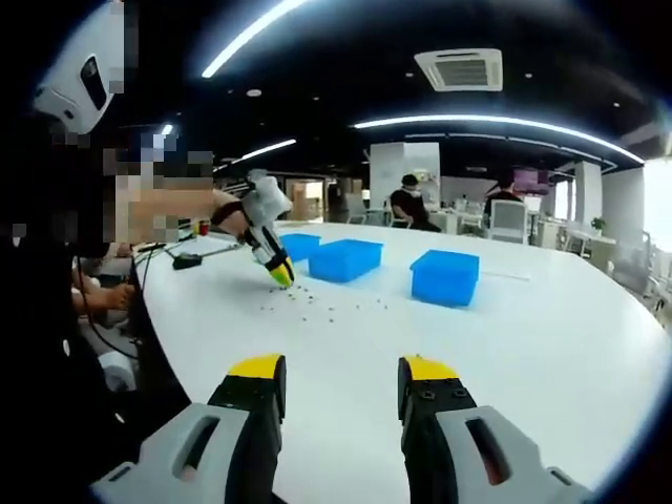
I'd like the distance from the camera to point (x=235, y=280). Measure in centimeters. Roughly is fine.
Roughly 44 centimetres

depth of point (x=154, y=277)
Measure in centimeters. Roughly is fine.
Roughly 43 centimetres

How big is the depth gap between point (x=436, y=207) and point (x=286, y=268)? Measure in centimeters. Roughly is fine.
Roughly 333 centimetres

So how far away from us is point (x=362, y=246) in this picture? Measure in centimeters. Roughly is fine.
Roughly 58 centimetres

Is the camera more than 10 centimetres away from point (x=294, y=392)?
Yes

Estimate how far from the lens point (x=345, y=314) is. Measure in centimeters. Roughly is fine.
Roughly 32 centimetres

